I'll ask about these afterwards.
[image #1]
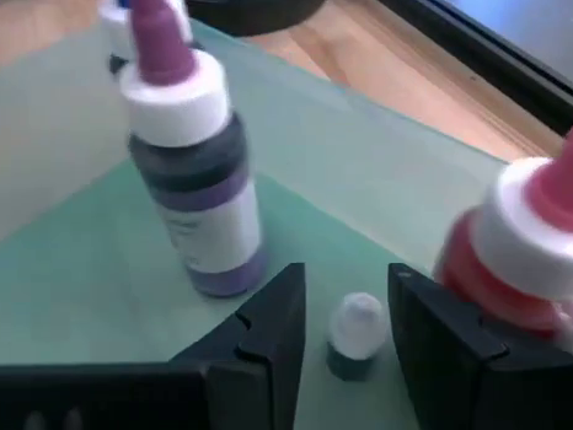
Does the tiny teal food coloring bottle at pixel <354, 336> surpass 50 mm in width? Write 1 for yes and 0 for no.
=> 0
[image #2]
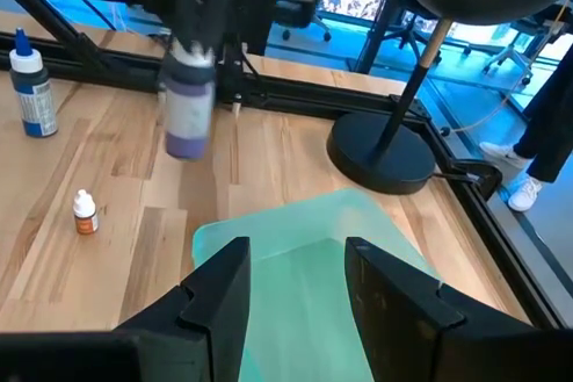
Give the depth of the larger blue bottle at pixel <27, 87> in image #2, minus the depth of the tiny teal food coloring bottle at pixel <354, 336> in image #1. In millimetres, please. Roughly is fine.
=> 255 mm
